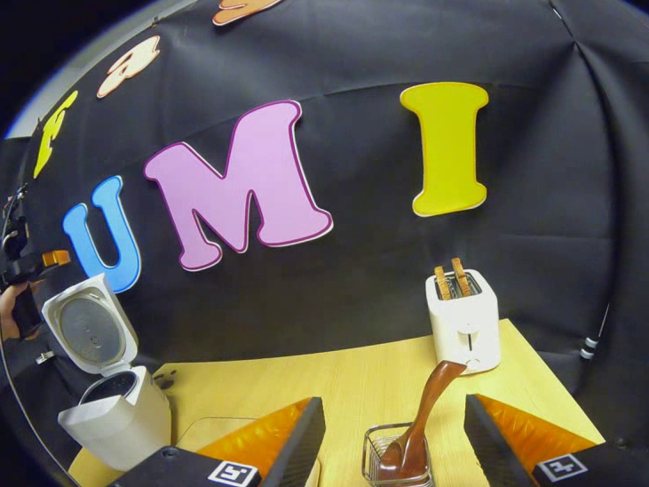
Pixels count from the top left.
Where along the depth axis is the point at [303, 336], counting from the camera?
66.4cm
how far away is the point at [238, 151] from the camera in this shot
49.8cm
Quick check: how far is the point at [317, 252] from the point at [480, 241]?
35.2cm
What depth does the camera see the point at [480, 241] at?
54.8cm
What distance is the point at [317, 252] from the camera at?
57.7cm
